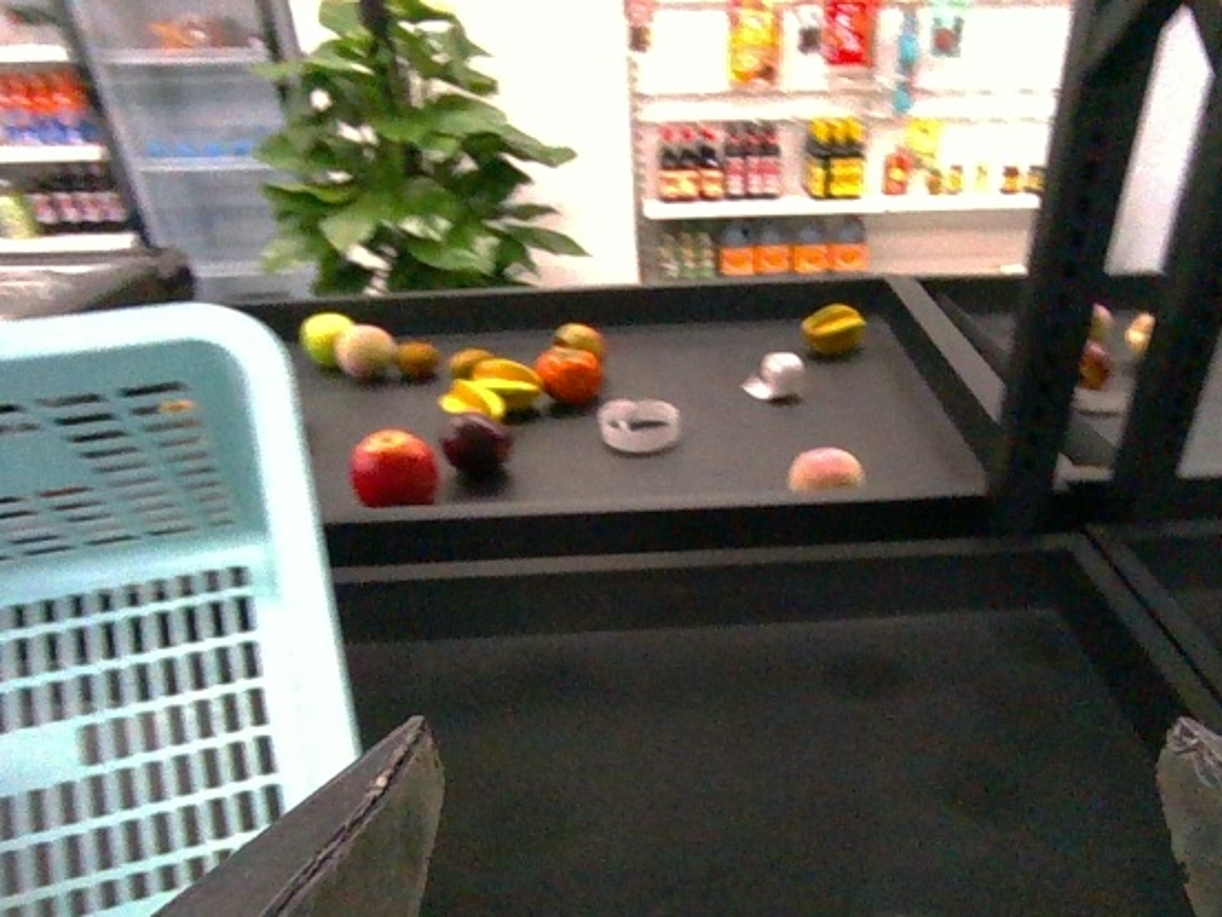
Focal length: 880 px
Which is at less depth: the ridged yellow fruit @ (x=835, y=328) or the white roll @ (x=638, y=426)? Looks like the white roll.
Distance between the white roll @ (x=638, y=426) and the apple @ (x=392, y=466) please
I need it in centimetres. 31.6 centimetres or so.
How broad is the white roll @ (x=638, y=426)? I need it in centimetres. Best guess: 10.5 centimetres.
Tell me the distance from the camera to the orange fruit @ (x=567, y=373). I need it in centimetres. Roughly 121.3 centimetres.
